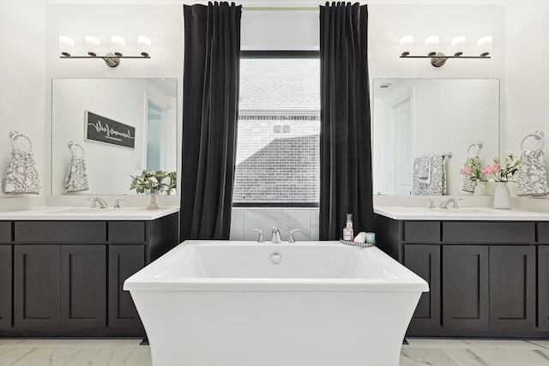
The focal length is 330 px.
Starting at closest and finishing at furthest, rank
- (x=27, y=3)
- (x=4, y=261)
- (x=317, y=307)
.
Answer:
(x=317, y=307)
(x=4, y=261)
(x=27, y=3)

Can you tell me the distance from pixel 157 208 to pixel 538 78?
3.11 meters

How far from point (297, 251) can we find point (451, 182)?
4.86 feet

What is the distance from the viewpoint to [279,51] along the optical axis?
286 cm

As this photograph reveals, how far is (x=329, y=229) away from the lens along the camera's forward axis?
2619mm

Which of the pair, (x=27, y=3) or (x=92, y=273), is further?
(x=27, y=3)

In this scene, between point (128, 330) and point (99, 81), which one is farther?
point (99, 81)

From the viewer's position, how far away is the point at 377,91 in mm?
2777

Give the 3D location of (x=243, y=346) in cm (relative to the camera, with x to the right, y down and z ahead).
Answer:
(-16, 82, 163)

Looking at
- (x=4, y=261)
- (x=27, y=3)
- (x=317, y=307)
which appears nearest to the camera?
(x=317, y=307)

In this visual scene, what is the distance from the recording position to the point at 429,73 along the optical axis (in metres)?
2.80

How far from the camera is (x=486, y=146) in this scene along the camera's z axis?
2.79 metres

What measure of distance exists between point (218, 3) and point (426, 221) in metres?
2.33

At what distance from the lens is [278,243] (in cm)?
252

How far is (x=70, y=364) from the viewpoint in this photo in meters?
1.93

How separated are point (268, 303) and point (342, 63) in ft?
6.52

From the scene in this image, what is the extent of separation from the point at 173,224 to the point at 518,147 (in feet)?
9.43

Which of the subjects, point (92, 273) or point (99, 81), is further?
point (99, 81)

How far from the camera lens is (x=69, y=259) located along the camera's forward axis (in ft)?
7.04

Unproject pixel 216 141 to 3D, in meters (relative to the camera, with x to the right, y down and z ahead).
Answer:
(-0.47, -0.34, 2.62)

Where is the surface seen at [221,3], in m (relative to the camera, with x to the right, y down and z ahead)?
(-0.43, -1.46, 2.65)

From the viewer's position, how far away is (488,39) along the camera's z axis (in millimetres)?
2658

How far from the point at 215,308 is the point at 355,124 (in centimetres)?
176
